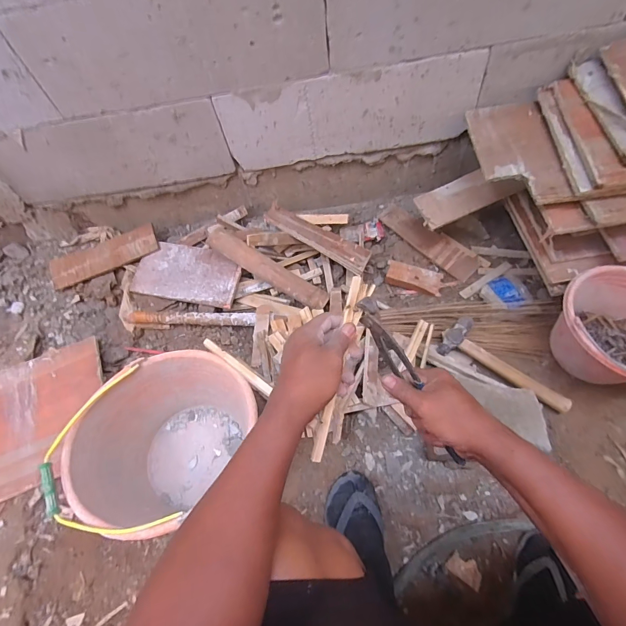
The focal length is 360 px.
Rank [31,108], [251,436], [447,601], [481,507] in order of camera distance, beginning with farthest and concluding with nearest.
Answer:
[31,108] > [481,507] > [447,601] > [251,436]

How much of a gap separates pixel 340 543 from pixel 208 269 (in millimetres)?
807

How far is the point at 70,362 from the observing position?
90.8 cm

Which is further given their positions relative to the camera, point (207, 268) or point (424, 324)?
point (207, 268)

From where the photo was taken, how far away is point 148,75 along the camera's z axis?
0.79 m

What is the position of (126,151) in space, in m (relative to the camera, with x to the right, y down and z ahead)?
(-0.486, -0.423, 0.950)

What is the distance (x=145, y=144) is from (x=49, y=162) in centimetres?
26.8

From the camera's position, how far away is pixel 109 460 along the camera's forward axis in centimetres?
68.1

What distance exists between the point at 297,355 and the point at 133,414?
1.717 feet

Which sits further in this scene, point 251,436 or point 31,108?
point 31,108

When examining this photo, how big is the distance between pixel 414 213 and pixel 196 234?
26.44 inches

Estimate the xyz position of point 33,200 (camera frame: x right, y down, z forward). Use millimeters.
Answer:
(-816, -328, 1062)

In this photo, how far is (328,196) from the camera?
112.4 centimetres

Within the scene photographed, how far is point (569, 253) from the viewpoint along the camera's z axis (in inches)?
32.62

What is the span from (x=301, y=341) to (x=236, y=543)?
7.38 inches

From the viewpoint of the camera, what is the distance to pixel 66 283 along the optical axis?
1.08 m

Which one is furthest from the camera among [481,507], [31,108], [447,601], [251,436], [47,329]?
[47,329]

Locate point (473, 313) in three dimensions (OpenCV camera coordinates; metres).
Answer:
(0.414, 0.001, 0.940)

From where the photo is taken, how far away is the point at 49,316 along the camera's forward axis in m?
1.04

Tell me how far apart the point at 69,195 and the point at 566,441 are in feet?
4.62

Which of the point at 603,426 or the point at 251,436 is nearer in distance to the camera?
the point at 251,436

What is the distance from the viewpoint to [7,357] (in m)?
0.96

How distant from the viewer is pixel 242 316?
960 millimetres
